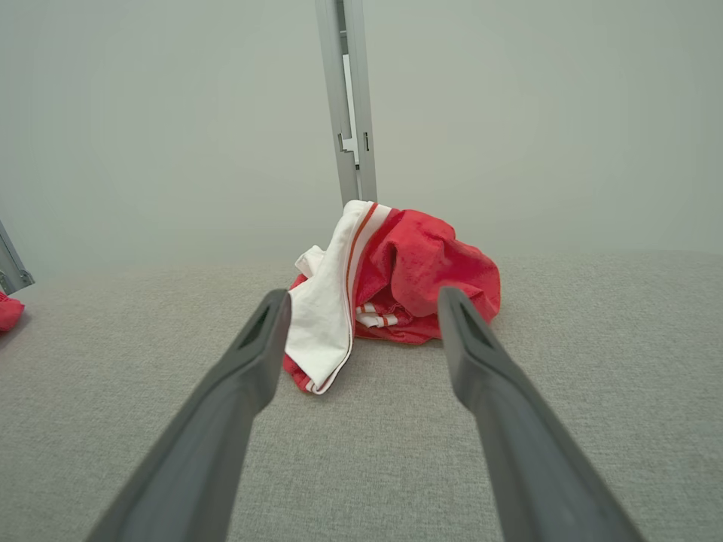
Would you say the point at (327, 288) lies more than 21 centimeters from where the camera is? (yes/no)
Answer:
yes
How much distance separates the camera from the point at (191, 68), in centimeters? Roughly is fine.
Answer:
73 centimeters
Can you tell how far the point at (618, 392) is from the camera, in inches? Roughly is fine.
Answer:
10 inches
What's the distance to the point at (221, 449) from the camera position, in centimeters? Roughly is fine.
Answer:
6 centimeters
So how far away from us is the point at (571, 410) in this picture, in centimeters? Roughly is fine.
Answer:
25 centimeters
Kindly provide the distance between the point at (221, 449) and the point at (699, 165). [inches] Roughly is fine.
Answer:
35 inches
